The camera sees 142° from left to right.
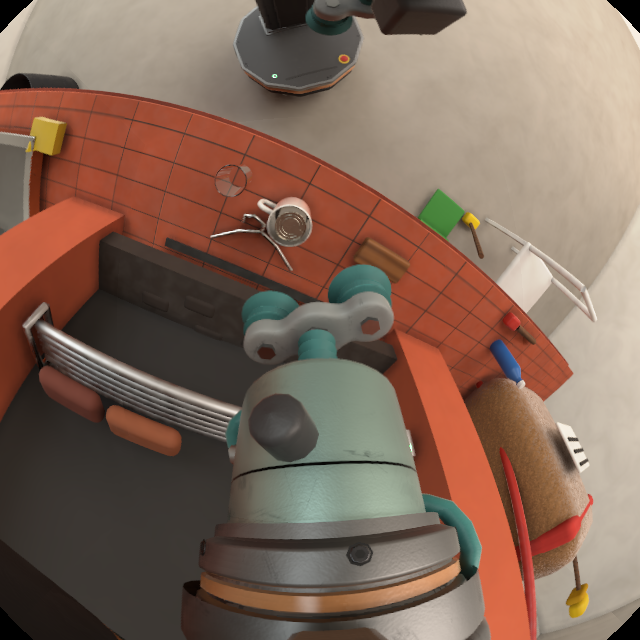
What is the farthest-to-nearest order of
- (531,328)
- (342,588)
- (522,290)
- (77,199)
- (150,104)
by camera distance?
1. (522,290)
2. (531,328)
3. (77,199)
4. (150,104)
5. (342,588)

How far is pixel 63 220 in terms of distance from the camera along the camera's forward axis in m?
0.369

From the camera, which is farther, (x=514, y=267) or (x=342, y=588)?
(x=514, y=267)

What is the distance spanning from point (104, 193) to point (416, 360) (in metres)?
1.002

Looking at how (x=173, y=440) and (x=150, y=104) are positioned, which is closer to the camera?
(x=173, y=440)

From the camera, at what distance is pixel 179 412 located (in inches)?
15.22

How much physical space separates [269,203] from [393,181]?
1.073m

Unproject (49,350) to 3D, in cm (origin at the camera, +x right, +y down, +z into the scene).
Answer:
(-50.8, 5.7, 29.2)

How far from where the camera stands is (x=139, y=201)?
49.9cm

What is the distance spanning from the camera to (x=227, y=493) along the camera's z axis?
14.83 inches

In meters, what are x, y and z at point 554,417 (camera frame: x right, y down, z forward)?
(2.454, 1.020, 1.780)

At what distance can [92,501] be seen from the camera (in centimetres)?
22.5

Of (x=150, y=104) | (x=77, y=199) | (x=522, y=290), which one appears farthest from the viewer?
(x=522, y=290)

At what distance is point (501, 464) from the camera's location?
69.4 centimetres

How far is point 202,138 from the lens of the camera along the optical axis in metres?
0.433

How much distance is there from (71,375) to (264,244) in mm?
537

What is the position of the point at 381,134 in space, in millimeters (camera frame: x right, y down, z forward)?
(331, -997, 1117)

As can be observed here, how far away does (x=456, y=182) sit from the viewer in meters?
1.270

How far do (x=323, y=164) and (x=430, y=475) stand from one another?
2.496 ft

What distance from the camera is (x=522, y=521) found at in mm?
468

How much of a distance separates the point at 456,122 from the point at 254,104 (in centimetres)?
112.5

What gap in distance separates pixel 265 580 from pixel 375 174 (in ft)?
5.033

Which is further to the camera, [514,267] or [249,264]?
[514,267]
